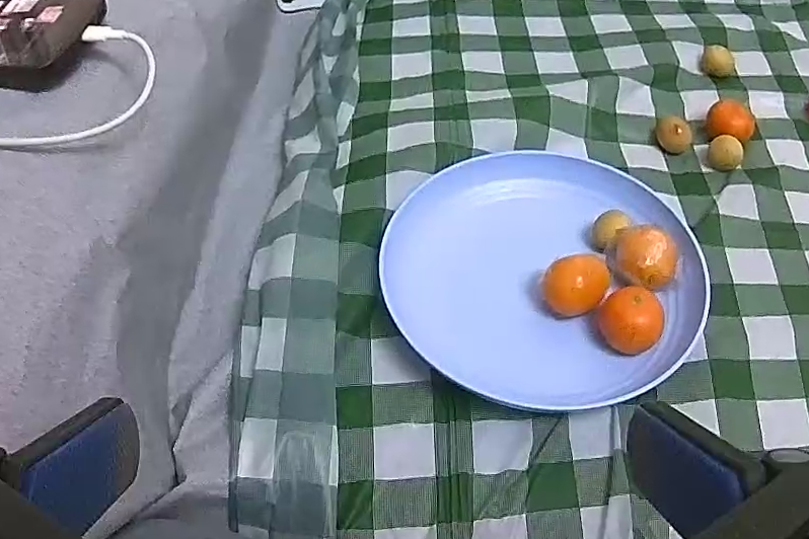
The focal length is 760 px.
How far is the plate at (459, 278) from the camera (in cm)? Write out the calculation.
Physical size ~ 19.7 cm
Edges: (379, 283), (709, 283)
Apparent size = 709 - 379 = 330 px
Distance = focal length * physical size / apparent size = 760 * 19.7 / 330 = 45.4 cm
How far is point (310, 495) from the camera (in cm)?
35.8
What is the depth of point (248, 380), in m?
0.386
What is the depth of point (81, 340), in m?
0.312
